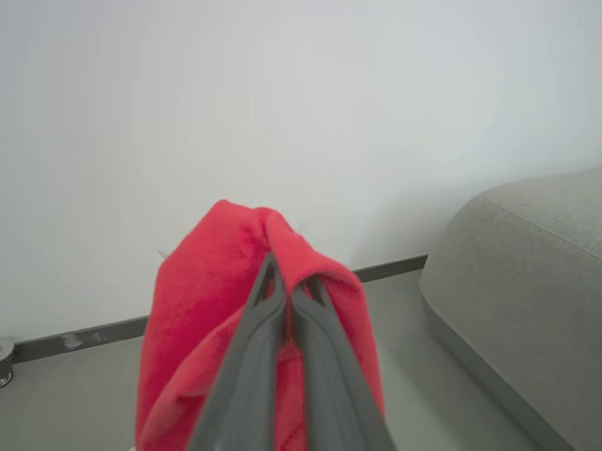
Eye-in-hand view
Does the point at (436,261) lie farther from the camera than the point at (118,139)? Write 1 for yes and 0 for no.
1

What depth does the camera see the point at (237,56) at?
Maybe 0.463 m.

Depth reading at the point at (189,217)?
Estimated at 0.555 m.

Relative to the camera, is the point at (371,267) farther off than the point at (10,176)? Write 1 for yes and 0 for no.
1

Estimate the true distance between the point at (371,267) and the point at (180,29).
Roughly 0.656 m in a straight line.

